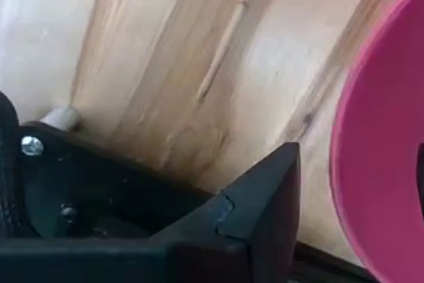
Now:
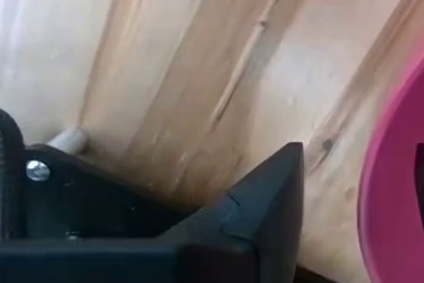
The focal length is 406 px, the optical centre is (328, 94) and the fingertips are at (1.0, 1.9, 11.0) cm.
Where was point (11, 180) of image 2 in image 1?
[8, 160]
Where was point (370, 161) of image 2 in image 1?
[336, 134]
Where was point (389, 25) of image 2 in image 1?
[362, 5]
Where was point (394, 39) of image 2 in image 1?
[367, 18]
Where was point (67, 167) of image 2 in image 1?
[61, 143]
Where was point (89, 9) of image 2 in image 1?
out of view
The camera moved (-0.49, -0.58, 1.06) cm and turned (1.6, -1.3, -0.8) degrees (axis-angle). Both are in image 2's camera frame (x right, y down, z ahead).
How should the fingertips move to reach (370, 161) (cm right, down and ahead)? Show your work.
In image 1: (336, 134)
Lens distortion: small
With the camera's turn undone = (336, 134) rotated by (-1.6, 1.3, 0.8) degrees = (345, 146)
Shift in x = 345 - 370 = -25 px
Pixels from centre = 345 - 328 = 17 px
Depth = (focal length * move right - pixels from centre * move ahead) / shift = (406 * (-0.49) - 17 * 1.06) / (-25) = (-198.94 - 18.02) / (-25) = -216.96 / (-25) = 8.7 cm
Right of the camera = (x - centre x) * depth / focal length = (370 - 328) * 8.7 / 406 = 0.9 cm
Down from the camera = (y - centre y) * depth / focal length = (161 - 94) * 8.7 / 406 = 1.4 cm
From the fingertips = (right, down, depth) - fingertips = (0.9, 1.4, 8.7) - (1.0, 1.9, 11.0) = (-0.1, -0.5, -2.3) cm
Between the fingers? maybe
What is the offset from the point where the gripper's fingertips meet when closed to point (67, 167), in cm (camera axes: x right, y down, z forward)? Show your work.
In image 1: (61, 143)
Lens distortion: small
With the camera's turn undone = (61, 143) rotated by (-1.6, 1.3, 0.8) degrees = (72, 150)
Shift in y = 150 - 167 = -17 px
Pixels from centre = 150 - 94 = 56 px
Depth = (focal length * move down - pixels from centre * move ahead) / shift = (406 * (-0.58) - 56 * 1.06) / (-17) = (-235.48 - 59.36) / (-17) = -294.84 / (-17) = 17.3 cm
Right of the camera = (x - centre x) * depth / focal length = (67 - 328) * 17.3 / 406 = -11.1 cm
Down from the camera = (y - centre y) * depth / focal length = (167 - 94) * 17.3 / 406 = 3.1 cm
From the fingertips = (right, down, depth) - fingertips = (-11.1, 3.1, 17.3) - (1.0, 1.9, 11.0) = (-12.1, 1.2, 6.3) cm
Between the fingers? no
